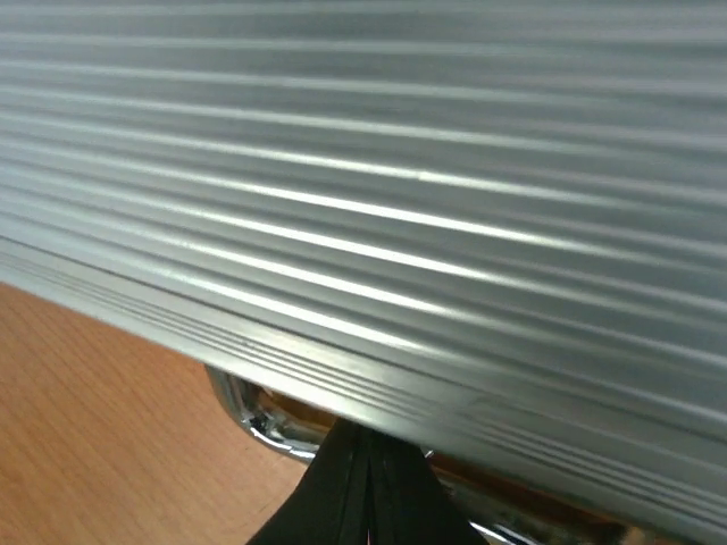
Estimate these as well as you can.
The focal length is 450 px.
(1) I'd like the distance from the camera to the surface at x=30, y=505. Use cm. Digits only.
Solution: 17.4
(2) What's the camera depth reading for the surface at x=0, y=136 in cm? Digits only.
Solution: 7.8
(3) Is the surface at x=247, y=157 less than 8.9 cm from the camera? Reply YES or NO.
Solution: YES
